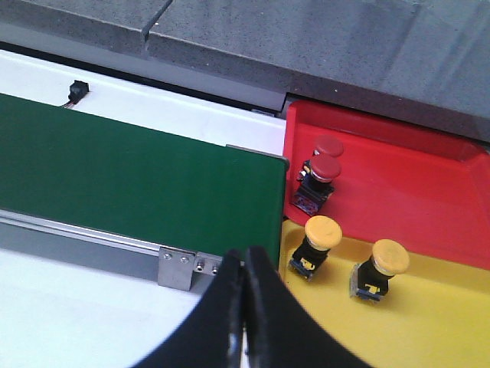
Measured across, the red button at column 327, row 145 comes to 0.036 meters.
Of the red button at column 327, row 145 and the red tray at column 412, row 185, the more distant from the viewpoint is the red tray.
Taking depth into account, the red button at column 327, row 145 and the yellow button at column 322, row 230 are 0.130 meters apart.
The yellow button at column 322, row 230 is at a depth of 0.380 meters.
